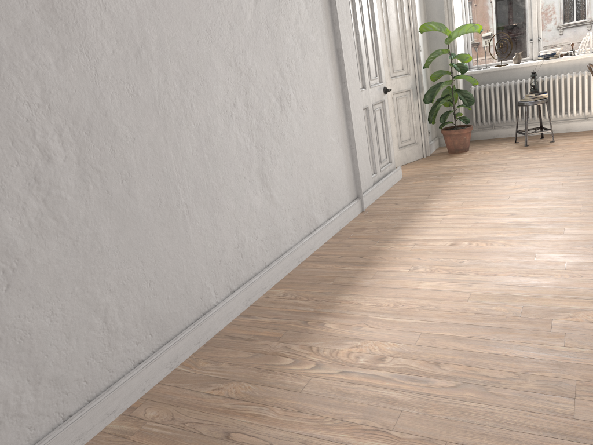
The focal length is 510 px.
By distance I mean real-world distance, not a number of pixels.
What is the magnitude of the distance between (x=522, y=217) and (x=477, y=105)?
3475mm

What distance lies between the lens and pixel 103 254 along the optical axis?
2.29 meters

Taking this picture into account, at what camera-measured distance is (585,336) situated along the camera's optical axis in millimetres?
2295

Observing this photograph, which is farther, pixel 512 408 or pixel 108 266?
pixel 108 266

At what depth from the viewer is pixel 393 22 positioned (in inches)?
239

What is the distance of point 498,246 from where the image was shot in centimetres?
344

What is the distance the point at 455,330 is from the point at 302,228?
1.60 meters

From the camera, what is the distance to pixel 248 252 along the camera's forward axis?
325 centimetres

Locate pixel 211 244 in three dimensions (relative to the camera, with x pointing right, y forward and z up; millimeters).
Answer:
(-488, 2935, -99)

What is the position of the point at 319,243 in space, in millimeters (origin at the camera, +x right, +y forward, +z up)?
(180, 4037, -131)

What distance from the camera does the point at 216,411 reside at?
223 cm

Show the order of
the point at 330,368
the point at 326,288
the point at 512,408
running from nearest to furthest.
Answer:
the point at 512,408 → the point at 330,368 → the point at 326,288

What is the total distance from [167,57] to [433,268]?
2.02 meters

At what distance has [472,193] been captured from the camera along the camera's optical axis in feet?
15.5

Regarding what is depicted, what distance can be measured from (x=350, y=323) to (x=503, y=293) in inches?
33.7

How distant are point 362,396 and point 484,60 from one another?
6.20 metres

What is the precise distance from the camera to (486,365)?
7.25 feet

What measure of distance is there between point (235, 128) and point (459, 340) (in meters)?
1.76

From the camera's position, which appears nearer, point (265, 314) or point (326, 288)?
point (265, 314)

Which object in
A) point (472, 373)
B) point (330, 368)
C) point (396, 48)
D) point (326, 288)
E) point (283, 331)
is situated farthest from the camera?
point (396, 48)

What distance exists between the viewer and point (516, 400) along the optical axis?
77.6 inches

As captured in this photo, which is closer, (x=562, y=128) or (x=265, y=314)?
(x=265, y=314)

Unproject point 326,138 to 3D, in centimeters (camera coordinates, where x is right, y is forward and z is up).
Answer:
(24, 421, 73)
